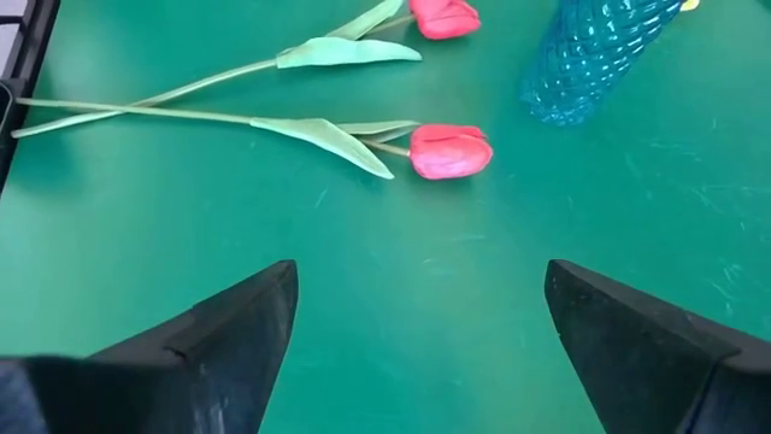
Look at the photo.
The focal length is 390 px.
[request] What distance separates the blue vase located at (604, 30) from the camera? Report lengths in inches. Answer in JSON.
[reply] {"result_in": 8.0}
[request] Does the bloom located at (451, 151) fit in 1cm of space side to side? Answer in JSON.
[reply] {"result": false}
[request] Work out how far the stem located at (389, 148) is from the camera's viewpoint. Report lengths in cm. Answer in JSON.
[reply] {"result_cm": 25.6}
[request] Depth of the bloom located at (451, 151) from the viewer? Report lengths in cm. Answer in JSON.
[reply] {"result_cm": 22.8}
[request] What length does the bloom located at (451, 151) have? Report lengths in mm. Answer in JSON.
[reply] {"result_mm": 48}
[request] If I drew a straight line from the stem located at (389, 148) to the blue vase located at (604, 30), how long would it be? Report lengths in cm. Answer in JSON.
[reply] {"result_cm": 13.5}
